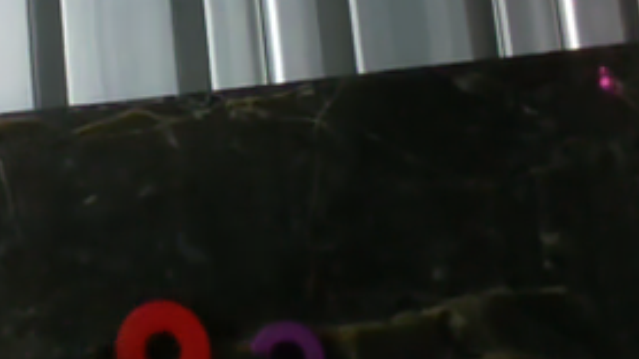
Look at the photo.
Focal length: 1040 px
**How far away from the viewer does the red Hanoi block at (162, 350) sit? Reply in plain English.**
The red Hanoi block at (162, 350) sits 0.27 metres from the camera.

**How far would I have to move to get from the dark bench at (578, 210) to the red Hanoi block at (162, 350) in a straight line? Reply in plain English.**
The red Hanoi block at (162, 350) lies at a distance from the dark bench at (578, 210) of about 0.11 metres.

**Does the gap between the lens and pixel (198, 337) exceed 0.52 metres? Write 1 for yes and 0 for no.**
0

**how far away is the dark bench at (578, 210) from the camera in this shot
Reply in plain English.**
The distance between the camera and the dark bench at (578, 210) comes out to 0.28 metres.

